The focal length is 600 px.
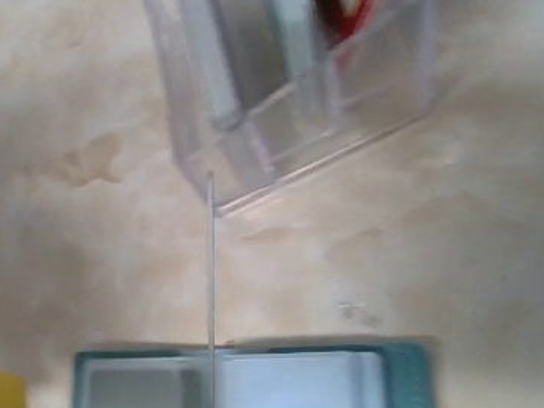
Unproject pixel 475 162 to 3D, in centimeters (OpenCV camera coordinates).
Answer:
(6.6, -1.3, 20.4)

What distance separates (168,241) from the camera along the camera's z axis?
261mm

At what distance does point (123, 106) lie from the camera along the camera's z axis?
29.6 centimetres

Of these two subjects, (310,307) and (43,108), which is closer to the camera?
(310,307)

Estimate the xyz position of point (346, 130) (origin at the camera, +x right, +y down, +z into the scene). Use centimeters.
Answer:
(2.8, -2.7, 23.0)

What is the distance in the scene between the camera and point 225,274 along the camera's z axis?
0.242m

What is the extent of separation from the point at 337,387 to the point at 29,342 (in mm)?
173

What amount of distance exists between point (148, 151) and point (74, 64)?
85 millimetres

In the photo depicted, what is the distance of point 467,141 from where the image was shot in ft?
0.679

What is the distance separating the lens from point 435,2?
0.221 meters

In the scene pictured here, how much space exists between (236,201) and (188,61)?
77mm

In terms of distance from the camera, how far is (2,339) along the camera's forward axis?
0.303m

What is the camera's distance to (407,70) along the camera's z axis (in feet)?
0.732

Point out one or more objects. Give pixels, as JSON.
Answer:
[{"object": "teal-green card", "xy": [210, 283]}]

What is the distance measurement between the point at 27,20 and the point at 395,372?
0.302 m

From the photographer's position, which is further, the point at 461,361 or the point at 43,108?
the point at 43,108

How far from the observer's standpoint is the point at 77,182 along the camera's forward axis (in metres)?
0.300
